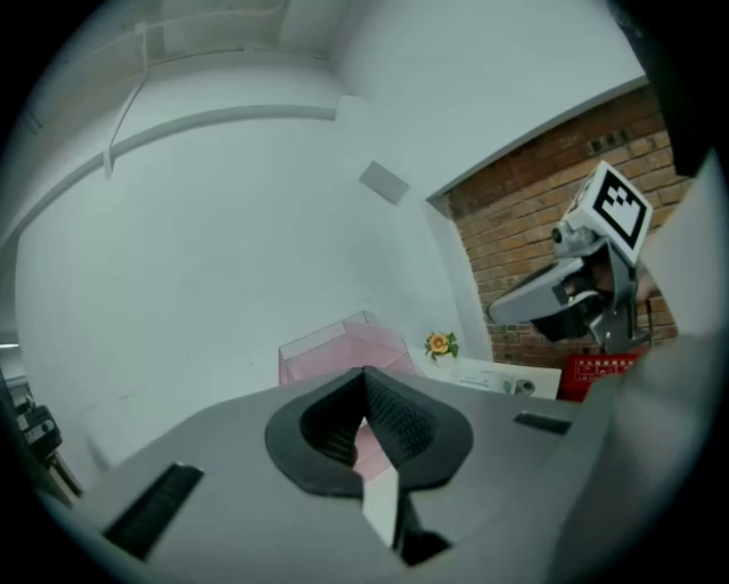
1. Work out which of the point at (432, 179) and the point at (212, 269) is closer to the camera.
the point at (212, 269)
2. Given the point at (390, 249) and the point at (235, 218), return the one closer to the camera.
the point at (235, 218)
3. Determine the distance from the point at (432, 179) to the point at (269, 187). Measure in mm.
666 mm
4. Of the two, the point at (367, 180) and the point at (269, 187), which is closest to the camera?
the point at (269, 187)
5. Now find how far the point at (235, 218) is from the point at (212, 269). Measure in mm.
191 mm
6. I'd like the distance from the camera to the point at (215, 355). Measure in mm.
417 mm
